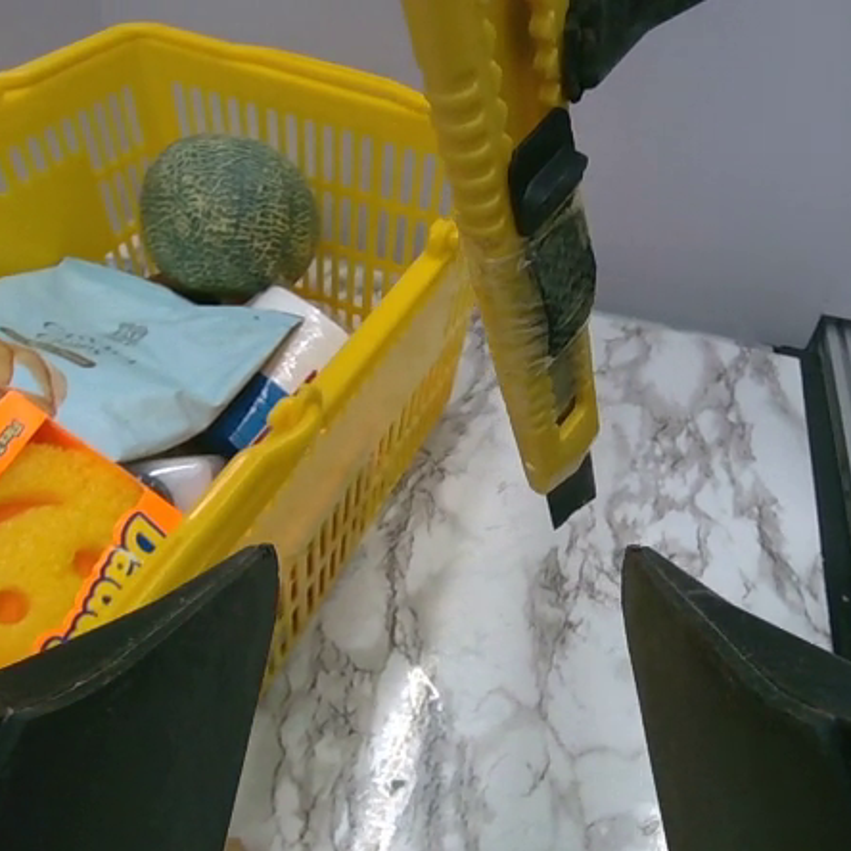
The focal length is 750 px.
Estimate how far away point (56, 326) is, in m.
0.454
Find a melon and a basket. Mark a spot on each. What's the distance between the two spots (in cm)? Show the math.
Melon: pixel (229, 206), depth ~ 48.1 cm
Basket: pixel (23, 181), depth ~ 48.9 cm
Difference across the image ~ 14.0 cm
Depth difference = 48.9 - 48.1 = 0.8 cm
Straight-line distance = sqrt(difference across the image**2 + depth difference**2) = sqrt(14.0**2 + 0.8**2) = 14.0 cm
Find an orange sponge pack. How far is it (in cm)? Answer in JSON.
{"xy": [10, 545], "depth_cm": 30.5}
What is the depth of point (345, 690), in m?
0.479
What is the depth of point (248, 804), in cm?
42.8
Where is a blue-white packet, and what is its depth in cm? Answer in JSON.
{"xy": [135, 365], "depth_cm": 43.6}
